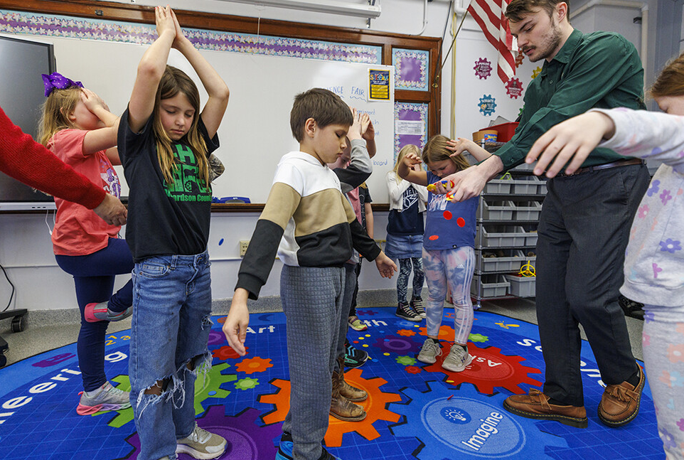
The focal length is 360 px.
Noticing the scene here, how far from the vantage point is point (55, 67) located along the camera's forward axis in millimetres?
2443

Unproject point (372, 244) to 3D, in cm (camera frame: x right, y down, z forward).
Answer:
(11, 5, 133)

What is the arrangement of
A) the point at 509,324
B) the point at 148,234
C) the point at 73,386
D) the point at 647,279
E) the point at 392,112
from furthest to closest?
the point at 392,112, the point at 509,324, the point at 73,386, the point at 148,234, the point at 647,279

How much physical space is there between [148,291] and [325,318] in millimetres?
497

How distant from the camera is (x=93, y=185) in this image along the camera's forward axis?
3.56 ft

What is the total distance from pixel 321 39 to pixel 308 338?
8.74 ft

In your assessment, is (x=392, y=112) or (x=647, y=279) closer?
(x=647, y=279)

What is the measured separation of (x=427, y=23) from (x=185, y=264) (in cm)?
314

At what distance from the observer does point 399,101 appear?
3154 mm

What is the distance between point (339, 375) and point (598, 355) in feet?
3.36

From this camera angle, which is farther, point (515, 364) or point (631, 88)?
point (515, 364)

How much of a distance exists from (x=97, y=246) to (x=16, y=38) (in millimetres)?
1848

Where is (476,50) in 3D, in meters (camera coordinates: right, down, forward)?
(1.26, -1.67, 3.34)

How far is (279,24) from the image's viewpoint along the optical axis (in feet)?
9.31

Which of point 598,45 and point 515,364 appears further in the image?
point 515,364

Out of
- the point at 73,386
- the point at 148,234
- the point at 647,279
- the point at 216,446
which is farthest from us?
the point at 73,386

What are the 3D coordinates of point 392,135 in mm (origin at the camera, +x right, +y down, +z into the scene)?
(436, -817, 3116)

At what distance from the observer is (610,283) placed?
1271 mm

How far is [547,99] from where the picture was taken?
141cm

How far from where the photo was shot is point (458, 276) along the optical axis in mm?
1840

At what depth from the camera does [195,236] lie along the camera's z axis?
3.57ft

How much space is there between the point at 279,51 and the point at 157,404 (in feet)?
8.72

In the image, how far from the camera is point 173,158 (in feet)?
3.47
